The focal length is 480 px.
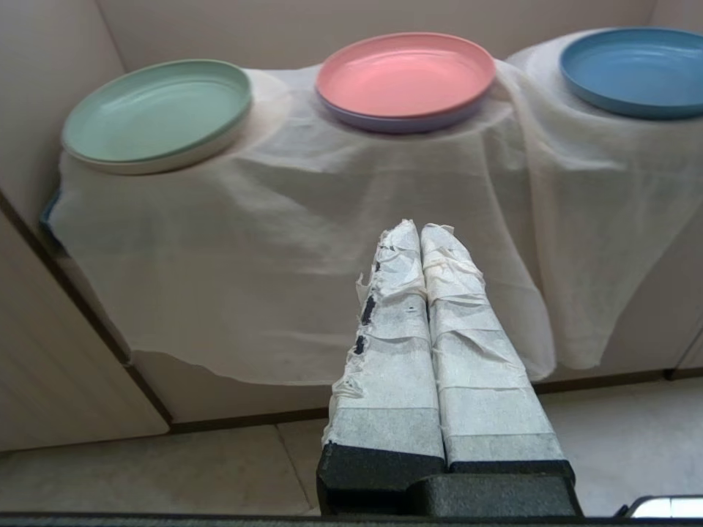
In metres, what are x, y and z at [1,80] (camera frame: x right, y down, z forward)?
(-0.335, -0.176, 0.476)

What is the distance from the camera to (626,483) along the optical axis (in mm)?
672

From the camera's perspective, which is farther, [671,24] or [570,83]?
[671,24]

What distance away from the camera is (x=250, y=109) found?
51.3 centimetres

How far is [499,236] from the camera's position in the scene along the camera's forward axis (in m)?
0.477

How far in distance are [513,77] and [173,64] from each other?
0.401 meters

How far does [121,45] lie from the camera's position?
0.719 m

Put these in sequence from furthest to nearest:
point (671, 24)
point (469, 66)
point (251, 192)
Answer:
point (671, 24) > point (469, 66) > point (251, 192)

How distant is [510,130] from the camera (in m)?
0.486

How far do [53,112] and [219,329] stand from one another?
0.314 m

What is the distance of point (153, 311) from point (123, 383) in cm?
23.2

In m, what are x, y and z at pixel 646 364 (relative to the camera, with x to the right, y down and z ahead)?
(0.469, 0.160, 0.723)

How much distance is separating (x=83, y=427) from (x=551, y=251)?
0.744 m

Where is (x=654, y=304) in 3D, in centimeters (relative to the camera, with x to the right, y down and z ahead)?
(41.1, 5.6, 62.0)

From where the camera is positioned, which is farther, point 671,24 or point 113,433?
point 113,433

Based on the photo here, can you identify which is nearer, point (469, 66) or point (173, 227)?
point (173, 227)

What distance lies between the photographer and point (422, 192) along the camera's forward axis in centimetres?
46.7

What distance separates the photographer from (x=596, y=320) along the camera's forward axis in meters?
0.585

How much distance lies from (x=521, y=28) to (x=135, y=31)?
0.569 metres

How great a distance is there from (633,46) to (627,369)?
0.476 meters

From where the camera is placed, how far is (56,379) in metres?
0.669

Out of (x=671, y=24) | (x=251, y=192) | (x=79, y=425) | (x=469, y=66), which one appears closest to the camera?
(x=251, y=192)

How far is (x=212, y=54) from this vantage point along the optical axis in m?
0.731
